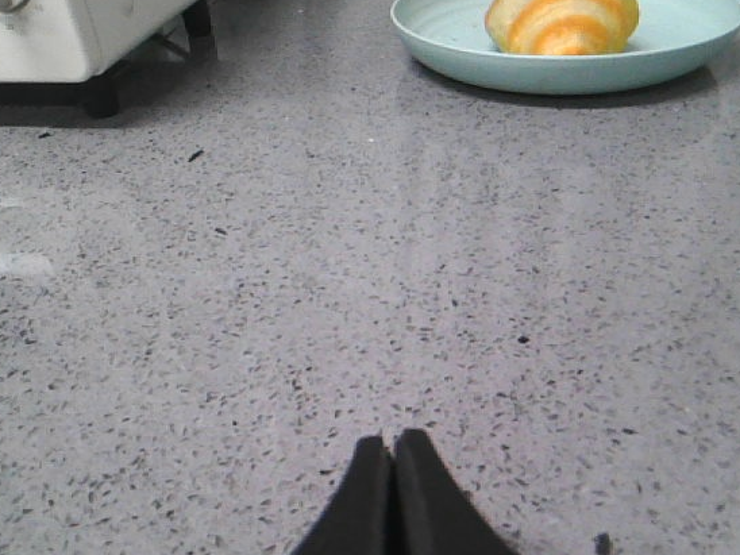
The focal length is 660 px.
**How far in front of the tool tip does the plate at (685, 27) sit along the gripper's axis, ignoring sideways offset in cm? Tell me briefly.**
Roughly 33.6 centimeters ahead of the tips.

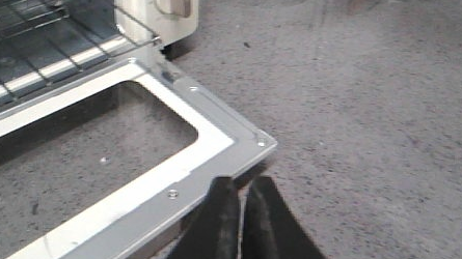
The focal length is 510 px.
**How far in front of the tool tip does the oven sit along the gripper's axis, ignoring sideways offset in cm? Tell me briefly.**
Roughly 25.1 centimeters ahead of the tips.

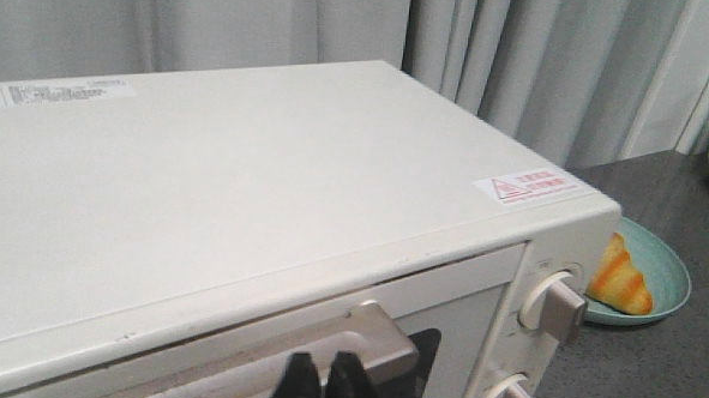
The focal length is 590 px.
**How far in front of the tool tip does the oven sit along the gripper's axis, ignoring sideways offset in cm? Tell me briefly.**
Roughly 10.6 centimeters ahead of the tips.

